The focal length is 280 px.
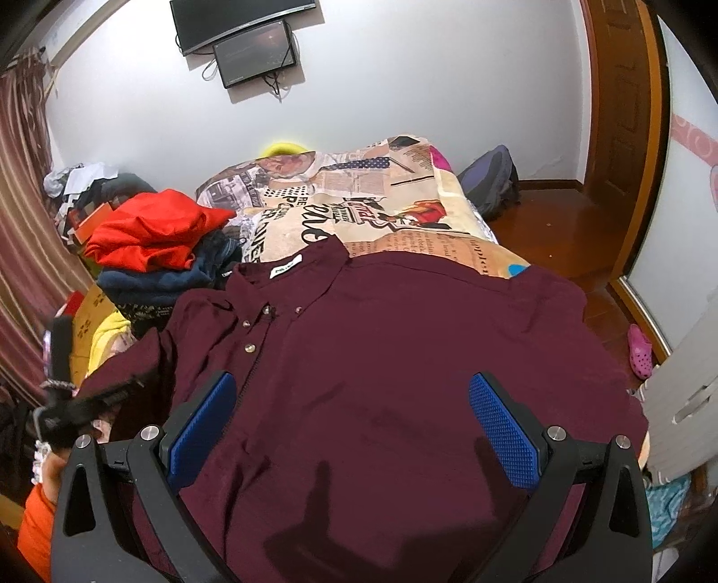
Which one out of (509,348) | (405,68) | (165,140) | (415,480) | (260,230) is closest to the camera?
(415,480)

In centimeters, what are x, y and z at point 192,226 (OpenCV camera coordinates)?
(-26.0, -11.9, 39.6)

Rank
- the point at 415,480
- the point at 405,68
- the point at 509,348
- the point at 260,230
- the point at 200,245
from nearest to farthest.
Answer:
the point at 415,480 → the point at 509,348 → the point at 200,245 → the point at 260,230 → the point at 405,68

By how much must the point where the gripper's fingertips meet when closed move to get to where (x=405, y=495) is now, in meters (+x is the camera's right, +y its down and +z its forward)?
(0.035, 0.090, 0.013)

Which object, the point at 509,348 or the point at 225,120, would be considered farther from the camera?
the point at 225,120

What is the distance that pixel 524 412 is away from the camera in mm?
75

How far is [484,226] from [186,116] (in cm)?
160.7

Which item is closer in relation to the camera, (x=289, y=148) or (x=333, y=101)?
(x=333, y=101)

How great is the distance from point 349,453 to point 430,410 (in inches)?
2.59

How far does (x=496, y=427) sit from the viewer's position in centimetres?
8.1

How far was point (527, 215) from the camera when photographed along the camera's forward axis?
1330 mm

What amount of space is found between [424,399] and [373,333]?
0.09 m

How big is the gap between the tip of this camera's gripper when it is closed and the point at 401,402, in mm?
86

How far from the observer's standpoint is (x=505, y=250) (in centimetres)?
38.2

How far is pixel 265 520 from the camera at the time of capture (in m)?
0.14

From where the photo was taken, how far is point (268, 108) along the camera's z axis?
1.18m

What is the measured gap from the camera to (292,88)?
3.654 feet

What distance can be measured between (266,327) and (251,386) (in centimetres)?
9.5

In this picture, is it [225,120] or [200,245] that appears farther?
[225,120]

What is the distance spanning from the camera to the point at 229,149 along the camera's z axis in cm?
132.0

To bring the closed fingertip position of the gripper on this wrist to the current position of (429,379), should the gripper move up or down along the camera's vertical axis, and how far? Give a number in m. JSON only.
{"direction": "down", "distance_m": 0.027}

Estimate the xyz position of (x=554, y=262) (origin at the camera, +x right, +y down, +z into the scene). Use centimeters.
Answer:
(97.4, -17.1, 104.0)

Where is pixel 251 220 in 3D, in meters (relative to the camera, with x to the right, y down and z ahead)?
(-0.223, -0.178, 0.589)

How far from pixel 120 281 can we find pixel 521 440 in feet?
1.79

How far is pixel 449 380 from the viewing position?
0.660 ft

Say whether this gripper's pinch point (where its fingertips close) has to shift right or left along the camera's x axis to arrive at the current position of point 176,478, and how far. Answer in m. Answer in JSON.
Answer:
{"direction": "left", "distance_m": 0.051}
